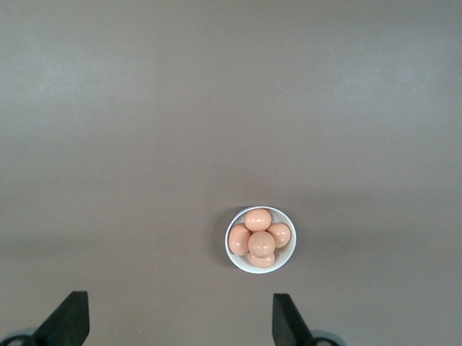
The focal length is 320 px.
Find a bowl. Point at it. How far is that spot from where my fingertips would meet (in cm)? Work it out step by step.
Where the fingertips would meet: pixel (183, 300), depth ~ 16.4 cm
Bowl: pixel (282, 254), depth ~ 54.0 cm
Ahead = object depth - fingertip depth = 54.0 - 16.4 = 37.6 cm
Right of the fingertips ~ 14.5 cm
Down from the fingertips ~ 5.8 cm
Straight-line distance = sqrt(ahead**2 + right**2 + down**2) = sqrt(37.6**2 + 14.5**2 + 5.8**2) = 40.7 cm
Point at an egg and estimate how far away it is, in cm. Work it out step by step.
Position in the image: (256, 217)
Edge pixels: (245, 219), (270, 219)
Apparent size = 270 - 245 = 25 px
True size ~ 4.3 cm
Depth = focal length * true size / apparent size = 320 * 4.3 / 25 = 55.0 cm
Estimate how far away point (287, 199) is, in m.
0.559
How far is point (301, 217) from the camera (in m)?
0.566
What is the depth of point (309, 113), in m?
0.531
